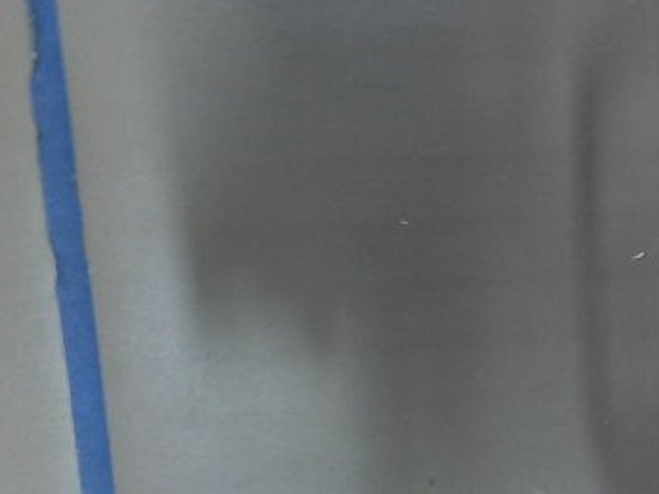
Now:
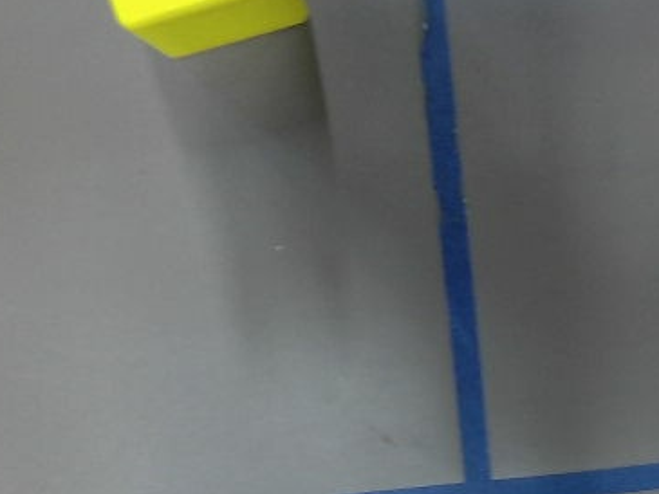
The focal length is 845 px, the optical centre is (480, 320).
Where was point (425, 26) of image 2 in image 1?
[35, 55]
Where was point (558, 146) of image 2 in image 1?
[199, 202]
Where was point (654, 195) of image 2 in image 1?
[311, 262]
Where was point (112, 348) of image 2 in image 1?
out of view
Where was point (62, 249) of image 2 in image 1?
out of view
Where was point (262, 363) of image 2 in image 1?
out of view
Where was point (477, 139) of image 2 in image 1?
[101, 189]
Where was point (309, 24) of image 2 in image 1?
out of view
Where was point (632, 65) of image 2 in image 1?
[287, 117]
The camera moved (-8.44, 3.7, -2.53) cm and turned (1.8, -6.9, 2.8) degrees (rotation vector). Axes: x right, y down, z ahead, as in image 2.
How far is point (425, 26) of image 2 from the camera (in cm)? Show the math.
In image 1: (35, 55)
Lens distortion: small
Corrected for the turn = (35, 55) rotated by (-1.8, 6.9, -2.8) degrees = (150, 115)
Shift in x = 150 - 425 = -275 px
Pixels from centre = 150 - 480 = -330 px
Depth = (focal length * move right - pixels from centre * move ahead) / shift = (845 * (-8.44) - (-330) * (-2.53)) / (-275) = (-7131.8 - 834.9) / (-275) = -7966.7 / (-275) = 29.0 cm
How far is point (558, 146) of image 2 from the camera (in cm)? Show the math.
In image 1: (199, 202)
Lens distortion: small
Corrected for the turn = (199, 202) rotated by (-1.8, 6.9, -2.8) degrees = (304, 243)
Shift in x = 304 - 558 = -254 px
Pixels from centre = 304 - 480 = -176 px
Depth = (focal length * move right - pixels from centre * move ahead) / shift = (845 * (-8.44) - (-176) * (-2.53)) / (-254) = (-7131.8 - 445.28) / (-254) = -7577.08 / (-254) = 29.8 cm
